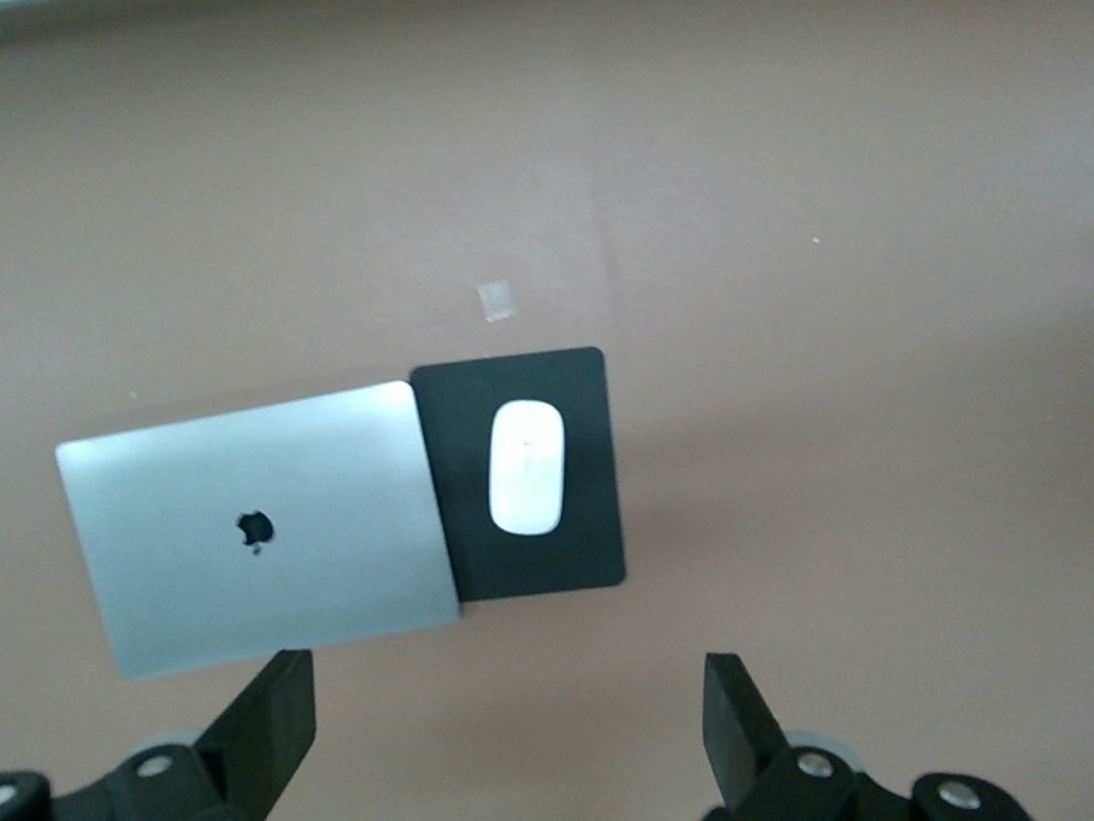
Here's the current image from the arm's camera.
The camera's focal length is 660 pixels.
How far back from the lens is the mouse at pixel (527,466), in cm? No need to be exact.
~55cm
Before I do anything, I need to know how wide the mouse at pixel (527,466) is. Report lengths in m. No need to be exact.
~0.06m
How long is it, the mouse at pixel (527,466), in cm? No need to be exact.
~11cm
